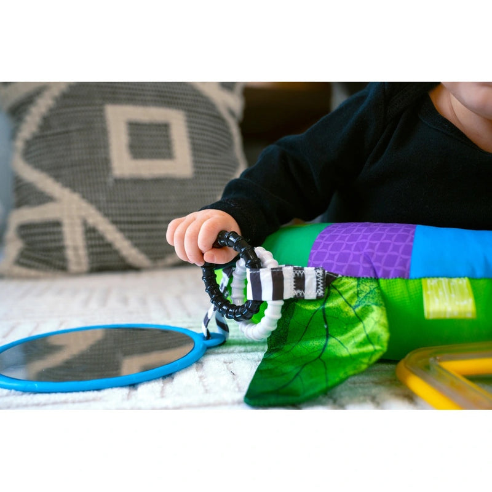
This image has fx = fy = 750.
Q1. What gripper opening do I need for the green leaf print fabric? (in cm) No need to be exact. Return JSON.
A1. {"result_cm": 7}

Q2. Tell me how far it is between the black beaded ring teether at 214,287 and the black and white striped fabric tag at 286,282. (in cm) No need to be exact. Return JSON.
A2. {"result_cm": 7}

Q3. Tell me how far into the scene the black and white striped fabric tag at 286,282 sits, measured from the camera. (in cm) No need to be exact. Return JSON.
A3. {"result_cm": 57}

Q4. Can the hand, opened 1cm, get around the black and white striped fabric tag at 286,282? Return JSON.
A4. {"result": false}

